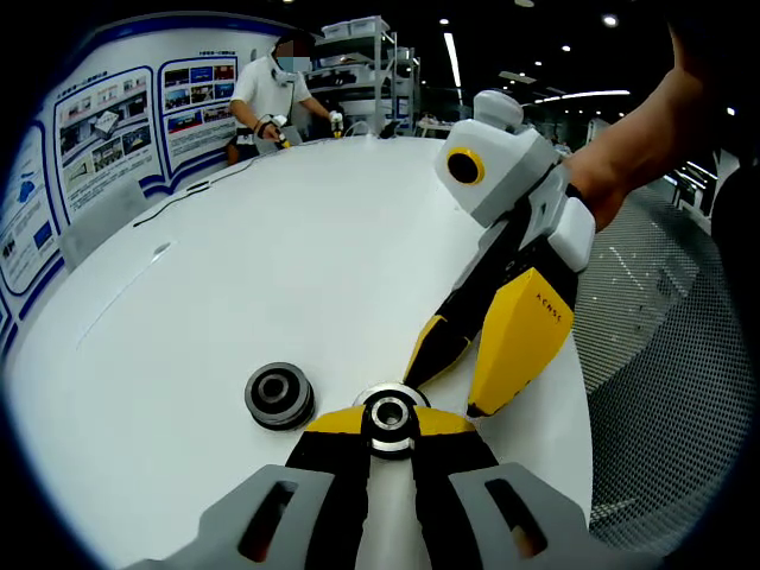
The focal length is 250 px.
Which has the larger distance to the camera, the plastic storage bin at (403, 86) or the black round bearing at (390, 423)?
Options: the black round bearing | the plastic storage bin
the plastic storage bin
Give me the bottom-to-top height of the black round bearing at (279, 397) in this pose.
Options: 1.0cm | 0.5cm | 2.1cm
2.1cm
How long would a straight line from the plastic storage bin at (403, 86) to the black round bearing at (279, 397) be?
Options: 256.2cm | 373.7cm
373.7cm
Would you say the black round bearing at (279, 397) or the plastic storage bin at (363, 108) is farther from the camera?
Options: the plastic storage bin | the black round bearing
the plastic storage bin
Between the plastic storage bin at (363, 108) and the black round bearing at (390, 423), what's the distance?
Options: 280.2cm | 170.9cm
280.2cm
